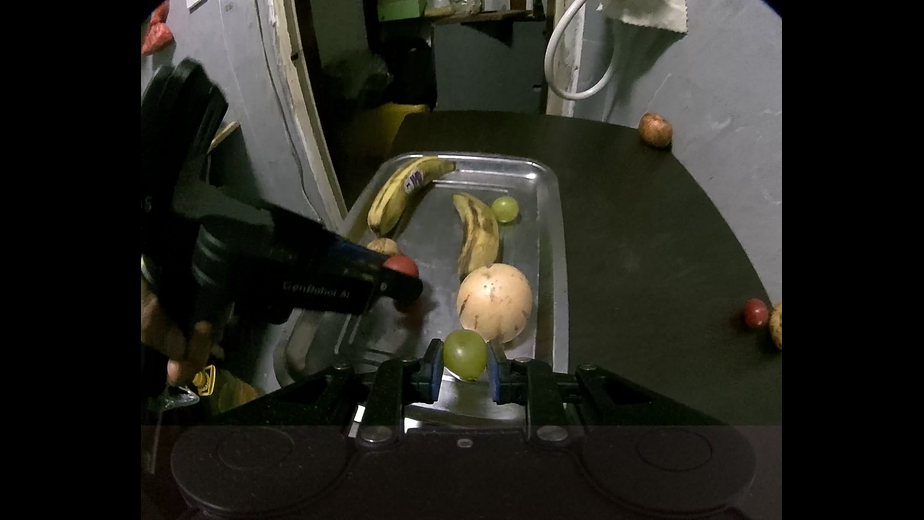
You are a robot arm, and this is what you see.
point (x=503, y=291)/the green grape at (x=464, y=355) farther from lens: point (x=503, y=291)
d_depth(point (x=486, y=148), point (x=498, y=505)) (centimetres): 34.7
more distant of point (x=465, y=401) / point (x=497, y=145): point (x=497, y=145)
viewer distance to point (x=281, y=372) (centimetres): 17.9
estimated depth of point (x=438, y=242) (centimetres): 27.5
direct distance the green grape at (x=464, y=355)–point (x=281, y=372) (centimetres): 14.4
